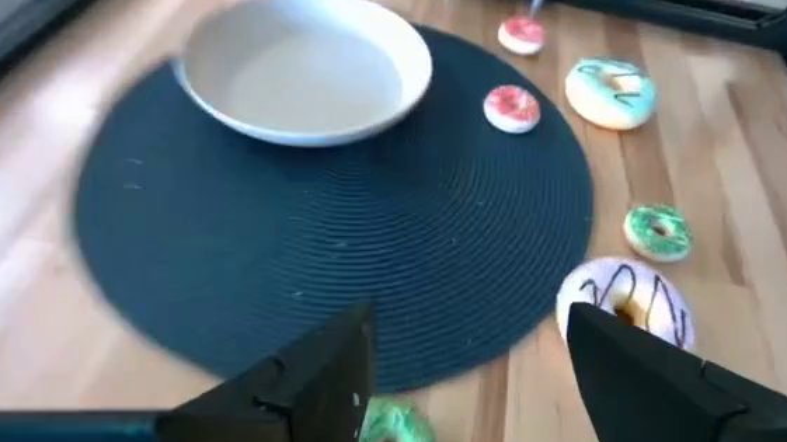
### A list sorted from nearest to farthest from the camera puts the pale turquoise-iced donut at pixel 610,89 before the pink donut at pixel 616,284. Is that order correct or wrong?
wrong

### To make the centring error on the pink donut at pixel 616,284 worse, should the camera be rotated left or right?
left

### Which image direction, right or left, takes a centred tool toward the pale turquoise-iced donut at pixel 610,89?
right

### With only the camera's flash lighting them and equally reflective surfaces, which should I tell someone will look dimmer, the pale turquoise-iced donut at pixel 610,89 or the pink donut at pixel 616,284?
the pale turquoise-iced donut

